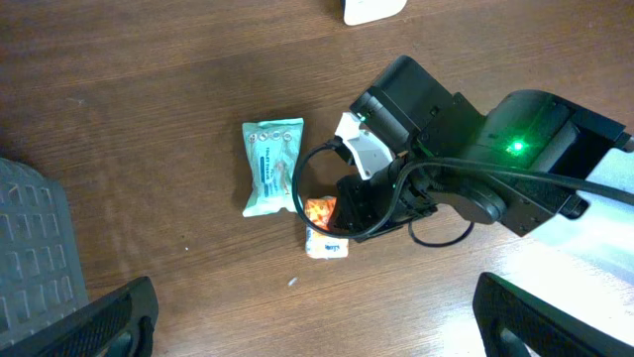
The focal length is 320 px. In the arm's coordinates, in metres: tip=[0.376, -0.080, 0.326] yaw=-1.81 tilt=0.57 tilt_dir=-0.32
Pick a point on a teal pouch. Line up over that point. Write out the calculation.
Teal pouch: pixel (273, 135)
Where the gripper would land: (303, 232)
Offset right in the picture: about -0.038 m
Offset up in the picture: about 0.119 m
Picture right, in the arm's axes = (cos(yaw), sin(yaw)) = (cos(-1.81), sin(-1.81)) = (-0.237, -0.972)
Picture up, in the arm's axes = (-sin(yaw), cos(yaw)) = (0.972, -0.237)
Move = offset right * picture right + offset up * picture up = -0.038 * (-0.237, -0.972) + 0.119 * (0.972, -0.237) = (0.125, 0.009) m
Goal = tip + move = (0.376, -0.080) + (0.125, 0.009) = (0.501, -0.071) m
Length of the move = sqrt(0.125^2 + 0.009^2) = 0.125 m
Lined up already (within 0.02 m)? 0.125 >= 0.02, so no
